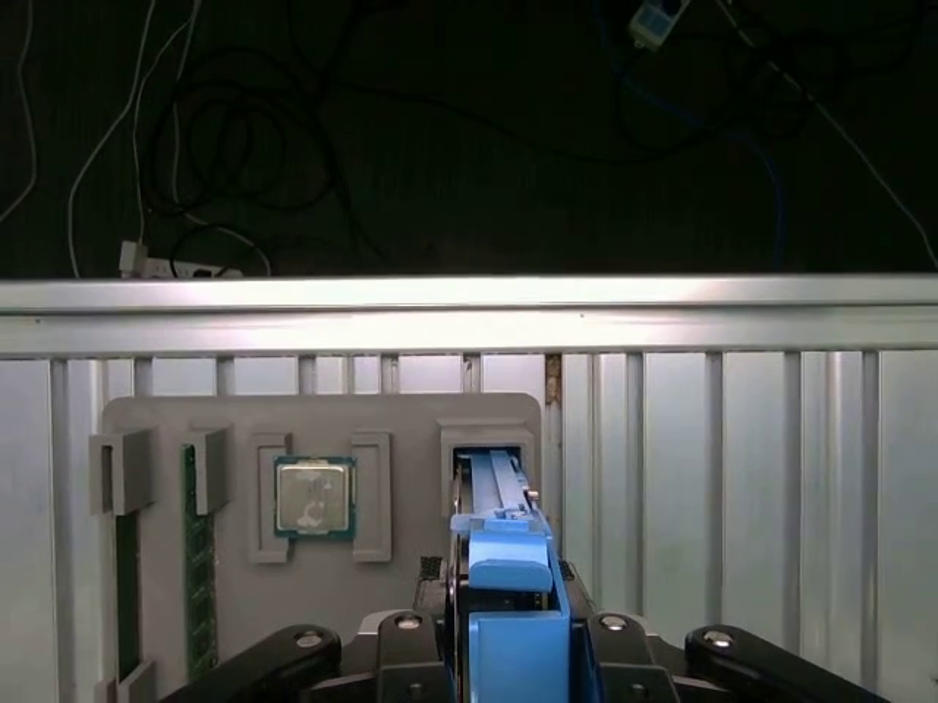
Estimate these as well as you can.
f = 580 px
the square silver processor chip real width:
1.3 in
